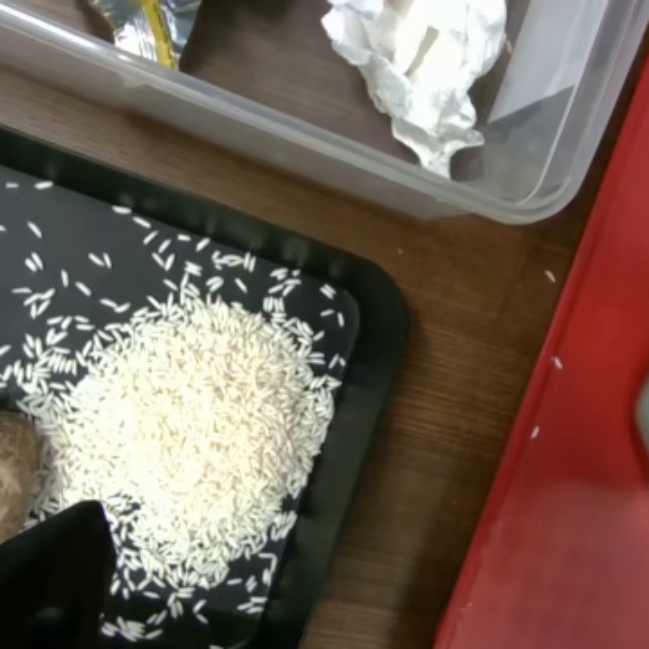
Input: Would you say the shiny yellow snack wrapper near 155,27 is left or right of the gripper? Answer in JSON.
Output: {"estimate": "left"}
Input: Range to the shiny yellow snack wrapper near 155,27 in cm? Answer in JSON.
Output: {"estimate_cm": 20.9}
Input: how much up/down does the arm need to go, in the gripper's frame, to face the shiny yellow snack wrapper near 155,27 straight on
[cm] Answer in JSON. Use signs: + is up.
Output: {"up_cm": 7.7}
